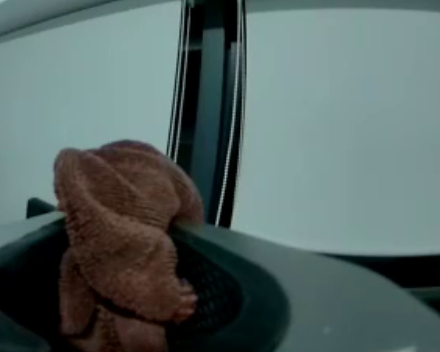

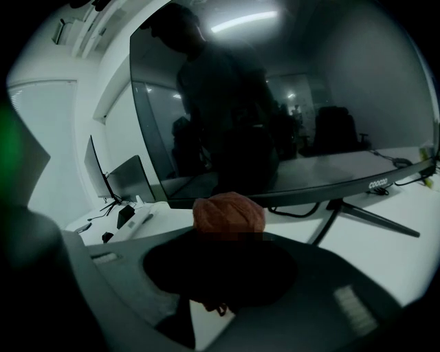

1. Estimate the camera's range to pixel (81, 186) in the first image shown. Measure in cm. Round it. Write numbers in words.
nine centimetres
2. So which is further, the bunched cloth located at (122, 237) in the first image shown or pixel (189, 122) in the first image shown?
pixel (189, 122) in the first image shown
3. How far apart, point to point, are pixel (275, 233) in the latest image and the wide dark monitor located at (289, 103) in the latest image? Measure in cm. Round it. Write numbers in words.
twenty-one centimetres
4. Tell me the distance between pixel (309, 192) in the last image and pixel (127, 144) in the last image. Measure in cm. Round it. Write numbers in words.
one hundred twelve centimetres
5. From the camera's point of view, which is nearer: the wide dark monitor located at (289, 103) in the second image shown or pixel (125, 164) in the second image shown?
the wide dark monitor located at (289, 103) in the second image shown
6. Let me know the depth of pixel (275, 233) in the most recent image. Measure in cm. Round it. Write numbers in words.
seventeen centimetres
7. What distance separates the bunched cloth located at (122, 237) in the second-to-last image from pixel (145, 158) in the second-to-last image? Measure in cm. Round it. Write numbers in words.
four centimetres
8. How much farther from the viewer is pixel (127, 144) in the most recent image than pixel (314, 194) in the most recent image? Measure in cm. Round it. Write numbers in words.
sixty-two centimetres
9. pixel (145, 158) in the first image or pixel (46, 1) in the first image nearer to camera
pixel (145, 158) in the first image
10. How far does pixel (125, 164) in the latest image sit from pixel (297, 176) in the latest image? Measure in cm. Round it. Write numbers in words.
seventy-one centimetres
